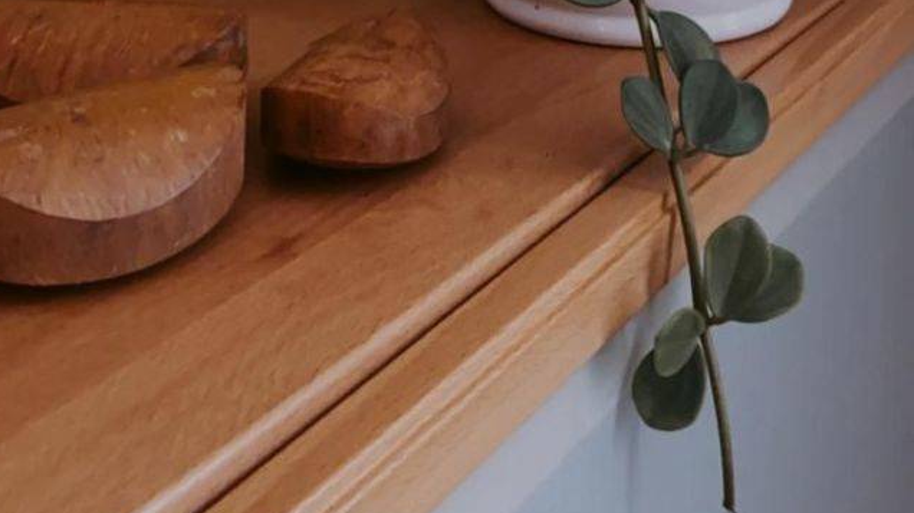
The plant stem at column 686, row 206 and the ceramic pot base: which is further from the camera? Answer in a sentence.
Looking at the plant stem at column 686, row 206 and the ceramic pot base, the one further back is the ceramic pot base.

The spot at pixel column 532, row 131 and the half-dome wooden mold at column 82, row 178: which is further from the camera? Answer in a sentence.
Looking at the spot at pixel column 532, row 131 and the half-dome wooden mold at column 82, row 178, the one further back is the spot at pixel column 532, row 131.

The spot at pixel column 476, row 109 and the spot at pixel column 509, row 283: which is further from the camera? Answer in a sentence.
Looking at the spot at pixel column 476, row 109 and the spot at pixel column 509, row 283, the one further back is the spot at pixel column 476, row 109.

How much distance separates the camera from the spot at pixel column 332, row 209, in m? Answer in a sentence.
From the viewpoint of this photo, the spot at pixel column 332, row 209 is 0.727 m away.

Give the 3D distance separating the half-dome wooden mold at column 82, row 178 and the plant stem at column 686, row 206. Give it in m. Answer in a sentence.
The segment joining the half-dome wooden mold at column 82, row 178 and the plant stem at column 686, row 206 has a length of 0.192 m.

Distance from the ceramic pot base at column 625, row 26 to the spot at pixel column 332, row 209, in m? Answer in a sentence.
The Euclidean distance from the spot at pixel column 332, row 209 to the ceramic pot base at column 625, row 26 measures 0.165 m.

